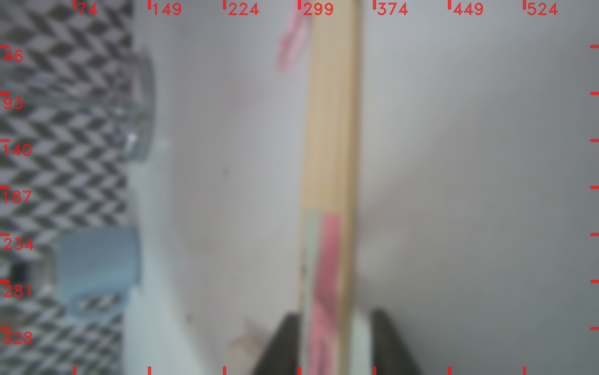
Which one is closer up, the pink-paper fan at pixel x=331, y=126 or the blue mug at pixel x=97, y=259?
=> pink-paper fan
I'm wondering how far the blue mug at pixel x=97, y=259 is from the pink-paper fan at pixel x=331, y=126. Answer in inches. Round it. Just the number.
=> 16
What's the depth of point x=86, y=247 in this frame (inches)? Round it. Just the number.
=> 13
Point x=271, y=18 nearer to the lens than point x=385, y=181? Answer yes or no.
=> No
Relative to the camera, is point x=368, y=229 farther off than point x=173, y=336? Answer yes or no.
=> No
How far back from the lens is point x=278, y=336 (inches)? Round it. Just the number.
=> 3
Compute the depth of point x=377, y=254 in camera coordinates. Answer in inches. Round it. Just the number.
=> 4
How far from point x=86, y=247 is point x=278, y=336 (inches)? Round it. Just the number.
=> 16
